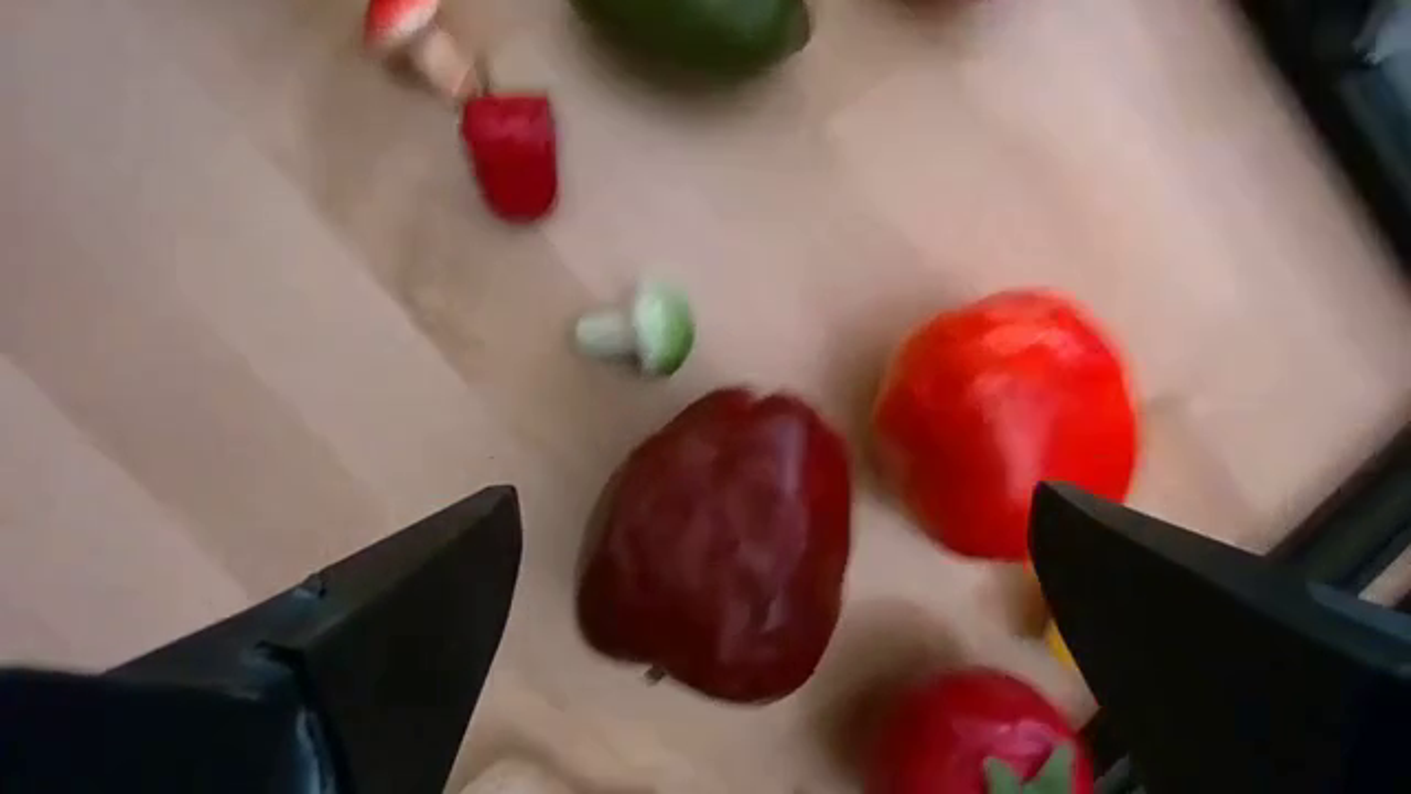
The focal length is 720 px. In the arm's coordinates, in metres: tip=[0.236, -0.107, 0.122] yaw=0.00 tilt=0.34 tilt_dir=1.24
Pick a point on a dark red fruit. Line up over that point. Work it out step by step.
Dark red fruit: at (717, 541)
Spot straight below the gripper: (713, 458)
Gap right in the picture ≈ 0.000 m
Gap up in the picture ≈ -0.019 m
Picture right, in the arm's axes = (cos(yaw), sin(yaw)) = (cos(0.00), sin(0.00)) = (1.000, 0.000)
Picture up, in the arm's axes = (-sin(yaw), cos(yaw)) = (0.000, 1.000)
Move = gap right · picture right + gap up · picture up = 0.000 · (1.000, 0.000) + (-0.019) · (0.000, 1.000) = (0.000, -0.019) m
Target = tip + move = (0.236, -0.107) + (0.000, -0.019) = (0.236, -0.126) m
Distance to move = √(0.000² + (-0.019)²) = 0.019 m
Lined up to begin with (within 0.02 m)? 0.019 < 0.02, so yes
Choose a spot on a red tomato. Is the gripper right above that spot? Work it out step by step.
Red tomato: at (1004, 420)
Spot straight below the gripper: (713, 458)
Gap right in the picture ≈ 0.080 m
Gap up in the picture ≈ 0.009 m
Picture right, in the arm's axes = (cos(yaw), sin(yaw)) = (cos(0.00), sin(0.00)) = (1.000, 0.000)
Picture up, in the arm's axes = (-sin(yaw), cos(yaw)) = (0.000, 1.000)
Move = gap right · picture right + gap up · picture up = 0.080 · (1.000, 0.000) + 0.009 · (0.000, 1.000) = (0.080, 0.009) m
Target = tip + move = (0.236, -0.107) + (0.080, 0.009) = (0.316, -0.098) m
Distance to move = √(0.080² + 0.009²) = 0.081 m
Lined up (within 0.02 m)? 0.081 ≥ 0.02, so no
